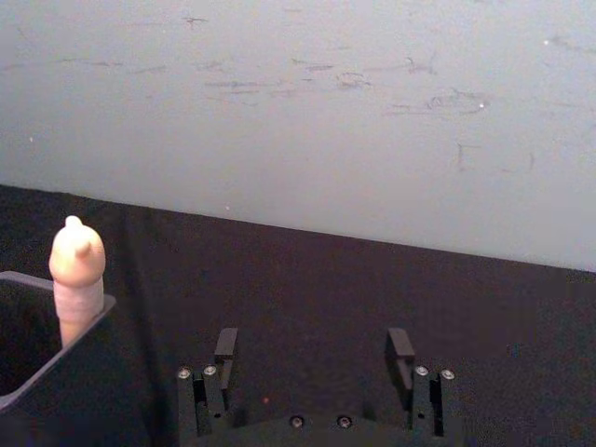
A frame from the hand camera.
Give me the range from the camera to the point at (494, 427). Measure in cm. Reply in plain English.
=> Estimated at 23.0 cm.
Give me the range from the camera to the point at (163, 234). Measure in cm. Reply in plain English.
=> Estimated at 42.0 cm.
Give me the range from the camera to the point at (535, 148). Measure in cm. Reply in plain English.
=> Estimated at 33.2 cm.
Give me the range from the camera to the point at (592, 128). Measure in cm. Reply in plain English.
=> Estimated at 31.3 cm.
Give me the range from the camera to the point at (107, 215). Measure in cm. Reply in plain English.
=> Estimated at 45.6 cm.
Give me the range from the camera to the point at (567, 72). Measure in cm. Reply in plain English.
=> Estimated at 29.8 cm.
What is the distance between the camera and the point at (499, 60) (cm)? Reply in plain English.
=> Around 30.6 cm.
